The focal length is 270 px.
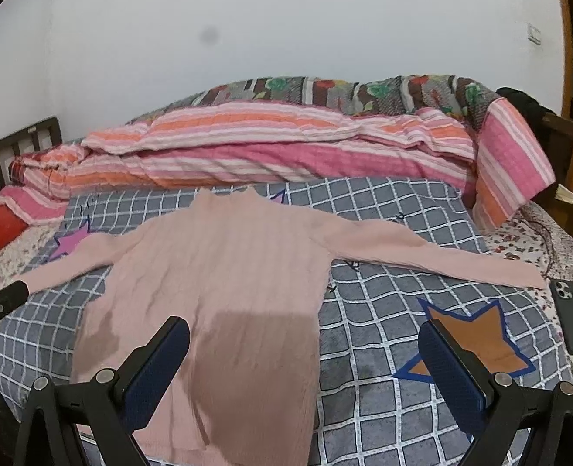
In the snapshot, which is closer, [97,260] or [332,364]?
[332,364]

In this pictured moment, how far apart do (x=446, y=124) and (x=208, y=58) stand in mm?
703

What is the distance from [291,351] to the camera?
0.829 feet

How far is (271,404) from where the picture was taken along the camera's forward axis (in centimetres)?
21.4

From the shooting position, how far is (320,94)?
0.646 metres

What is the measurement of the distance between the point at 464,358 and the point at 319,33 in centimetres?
80.7

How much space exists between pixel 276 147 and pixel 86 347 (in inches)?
20.19

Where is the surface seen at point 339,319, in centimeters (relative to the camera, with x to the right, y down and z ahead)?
(6.0, 9.8, 29.0)

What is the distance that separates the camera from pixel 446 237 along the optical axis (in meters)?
0.436

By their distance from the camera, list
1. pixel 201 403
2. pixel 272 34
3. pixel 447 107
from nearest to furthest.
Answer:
pixel 201 403, pixel 447 107, pixel 272 34

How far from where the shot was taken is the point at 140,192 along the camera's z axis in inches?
23.59

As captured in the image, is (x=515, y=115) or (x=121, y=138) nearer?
(x=515, y=115)

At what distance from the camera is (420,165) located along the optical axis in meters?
0.529

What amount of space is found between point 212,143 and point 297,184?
0.715 ft

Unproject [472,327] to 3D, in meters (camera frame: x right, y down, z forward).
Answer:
(0.222, 0.111, 0.251)

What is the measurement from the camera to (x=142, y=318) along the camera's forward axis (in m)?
0.292

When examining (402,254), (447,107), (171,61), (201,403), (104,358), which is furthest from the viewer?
(171,61)

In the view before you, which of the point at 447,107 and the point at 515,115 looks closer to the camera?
the point at 515,115

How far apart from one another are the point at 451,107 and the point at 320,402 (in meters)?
0.685

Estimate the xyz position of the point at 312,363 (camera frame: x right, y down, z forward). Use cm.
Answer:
(2.4, 12.7, 23.9)

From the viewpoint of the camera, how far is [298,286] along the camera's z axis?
33.7 centimetres

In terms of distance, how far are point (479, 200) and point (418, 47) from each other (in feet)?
1.562

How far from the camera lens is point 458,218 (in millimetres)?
441
